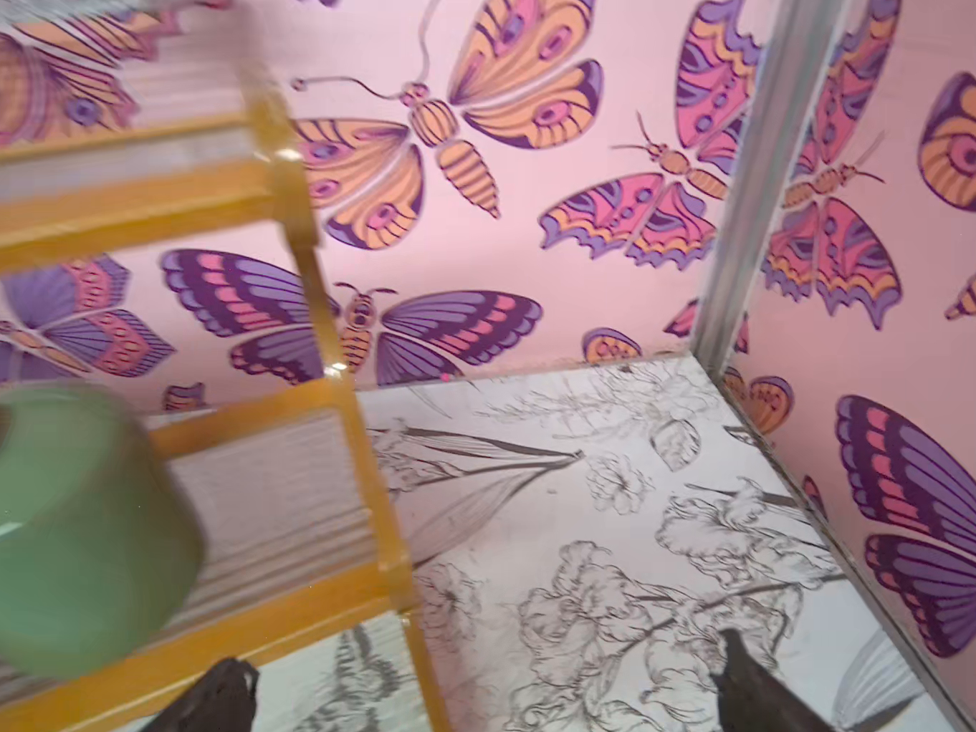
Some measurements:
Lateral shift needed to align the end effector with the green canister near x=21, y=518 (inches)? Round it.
Maybe 5 inches to the left.
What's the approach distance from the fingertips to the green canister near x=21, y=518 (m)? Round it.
0.05 metres.
